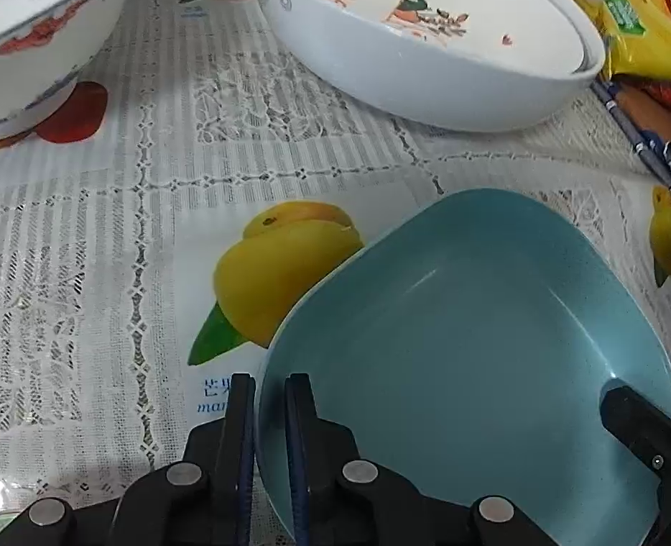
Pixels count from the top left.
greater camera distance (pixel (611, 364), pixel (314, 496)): Pixel (611, 364)
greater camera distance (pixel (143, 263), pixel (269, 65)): Pixel (269, 65)
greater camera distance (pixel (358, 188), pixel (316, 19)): Pixel (358, 188)
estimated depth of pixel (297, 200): 17.9 cm
